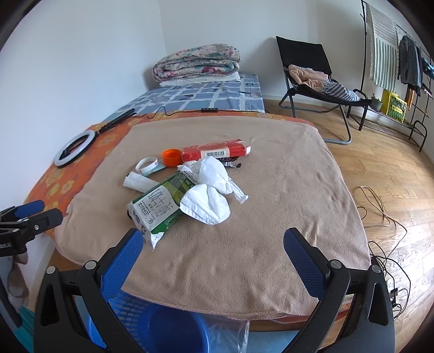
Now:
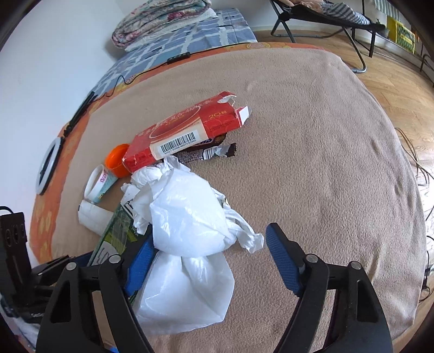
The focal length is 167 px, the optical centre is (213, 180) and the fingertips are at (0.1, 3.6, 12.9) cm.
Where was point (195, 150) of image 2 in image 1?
[221, 161]
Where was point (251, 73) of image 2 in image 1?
[254, 132]
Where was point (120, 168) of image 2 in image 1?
[175, 159]
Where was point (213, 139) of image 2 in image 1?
[231, 158]
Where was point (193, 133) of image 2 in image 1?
[224, 151]
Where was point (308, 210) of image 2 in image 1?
[273, 195]
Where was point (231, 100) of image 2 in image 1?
[243, 143]
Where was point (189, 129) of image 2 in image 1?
[221, 149]
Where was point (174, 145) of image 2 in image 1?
[213, 154]
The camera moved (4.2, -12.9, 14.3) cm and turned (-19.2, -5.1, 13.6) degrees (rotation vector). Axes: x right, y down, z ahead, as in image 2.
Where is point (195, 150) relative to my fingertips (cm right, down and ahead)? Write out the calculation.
Same point in image 1: (221, 161)
Lens distortion: small
With the camera's turn undone = (221, 161) rotated by (19.2, 5.1, -13.6) degrees = (225, 96)
Disparity in y = 96 - 150 = -54 px
Pixels from centre = 96 - 180 = -84 px
Depth = (focal length * move down - pixels from centre * move ahead) / disparity = (167 * (-12.9) - (-84) * 14.3) / (-54) = (-2154.3 - (-1201.2)) / (-54) = -953.1 / (-54) = 17.7 cm
Right of the camera = (x - centre x) * depth / focal length = (195 - 213) * 17.7 / 167 = -1.9 cm
Down from the camera = (y - centre y) * depth / focal length = (150 - 180) * 17.7 / 167 = -3.2 cm
From the fingertips = (right, down, depth) - fingertips = (-1.9, -3.2, 17.7) - (0.1, 3.6, 12.9) = (-2.0, -6.8, 4.8) cm
Would the fingertips close on that exact spot? no
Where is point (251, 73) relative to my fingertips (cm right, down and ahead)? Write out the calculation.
Same point in image 1: (254, 132)
Lens distortion: too large to triangulate
Depth ~ 23.5 cm
Right of the camera ~ 6.3 cm
Down from the camera ~ -17.9 cm
From the fingertips = (right, down, depth) - fingertips = (6.3, -17.9, 23.5) - (0.1, 3.6, 12.9) = (6.2, -21.5, 10.6) cm
Would the fingertips close on that exact spot? no
